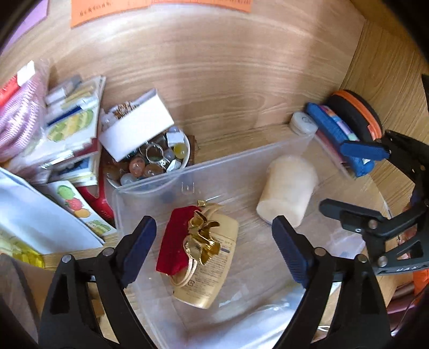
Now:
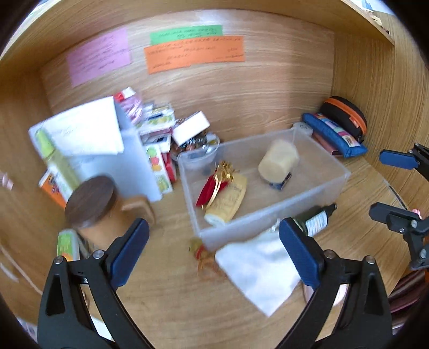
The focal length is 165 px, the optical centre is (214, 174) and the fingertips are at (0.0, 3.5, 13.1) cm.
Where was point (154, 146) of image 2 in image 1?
[66, 183]
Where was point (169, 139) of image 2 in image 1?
[93, 160]
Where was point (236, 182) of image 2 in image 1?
[220, 236]
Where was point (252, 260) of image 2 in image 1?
out of view
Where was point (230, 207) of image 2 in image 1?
[214, 284]
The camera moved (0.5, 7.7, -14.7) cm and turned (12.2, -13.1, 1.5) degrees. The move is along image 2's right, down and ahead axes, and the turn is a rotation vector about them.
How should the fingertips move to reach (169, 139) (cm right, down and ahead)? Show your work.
In image 1: (93, 160)
Lens distortion: large, but it has little effect on this depth
Without the rotation = (93, 160) rotated by (-12.2, 13.1, -1.5) degrees = (143, 197)
Parallax in y = 197 - 139 = 58 px
Pixels from centre = 197 - 174 = 23 px
Depth = (focal length * move down - pixels from centre * move ahead) / parallax = (165 * 7.7 - 23 * (-14.7)) / 58 = (1270.5 - (-338.1)) / 58 = 1608.6 / 58 = 27.7 cm
Right of the camera ≈ -7.9 cm
Down from the camera ≈ -6.1 cm
From the fingertips = (right, down, depth) - fingertips = (-7.9, -6.1, 27.7) - (0.0, 3.5, 13.1) = (-7.9, -9.6, 14.6) cm
Between the fingers? no
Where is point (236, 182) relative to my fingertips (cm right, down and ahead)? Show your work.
In image 1: (220, 236)
Lens distortion: small
Without the rotation = (220, 236) rotated by (-12.2, 13.1, -1.5) degrees = (264, 283)
Parallax in y = 283 - 182 = 101 px
Pixels from centre = 283 - 174 = 109 px
Depth = (focal length * move down - pixels from centre * move ahead) / parallax = (165 * 7.7 - 109 * (-14.7)) / 101 = (1270.5 - (-1602.3)) / 101 = 2872.8 / 101 = 28.4 cm
Right of the camera = (x - centre x) * depth / focal length = (236 - 214) * 28.4 / 165 = 3.8 cm
Down from the camera = (y - centre y) * depth / focal length = (182 - 174) * 28.4 / 165 = 1.4 cm
From the fingertips = (right, down, depth) - fingertips = (3.8, 1.4, 28.4) - (0.0, 3.5, 13.1) = (3.8, -2.1, 15.3) cm
Between the fingers? no
